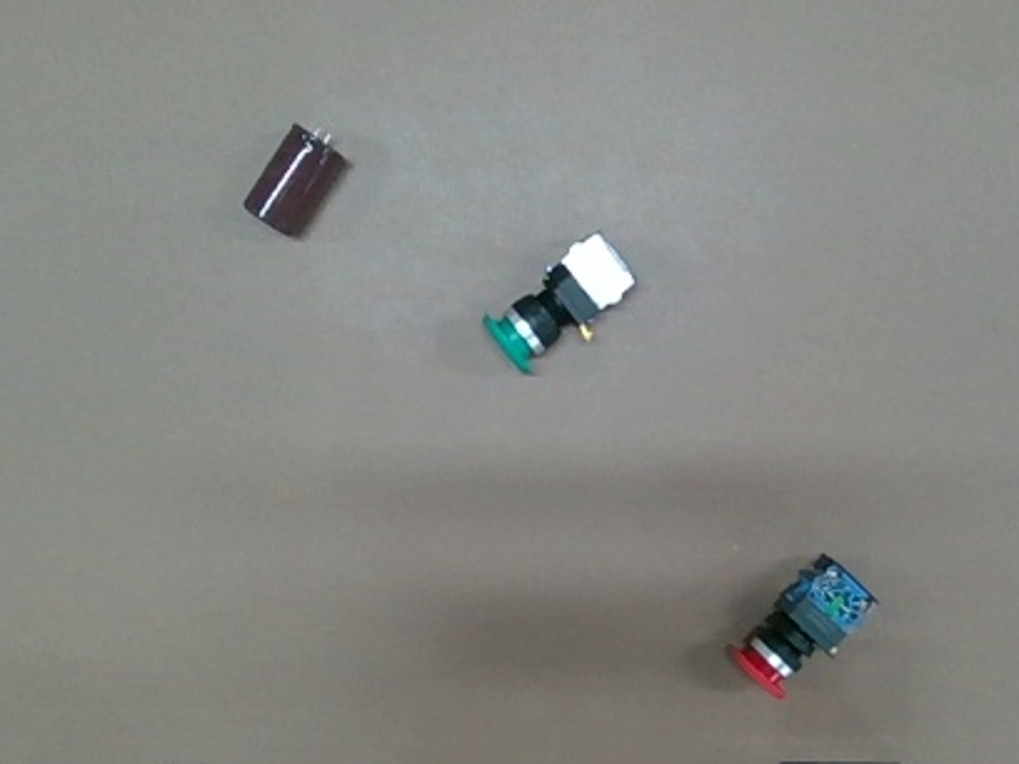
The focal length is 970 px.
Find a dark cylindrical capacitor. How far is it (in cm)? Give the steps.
Location: (288, 195)
Endpoints: (269, 223), (326, 134)
Apparent span = sqrt((326 - 269)**2 + (223 - 134)**2) = 106 px
True span ~ 5.4 cm
Distance from the camera = focal length * true span / apparent span = 970 * 5.4 / 106 = 49.4 cm
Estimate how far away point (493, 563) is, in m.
0.55
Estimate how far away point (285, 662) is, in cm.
55.2
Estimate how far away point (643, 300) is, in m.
0.53
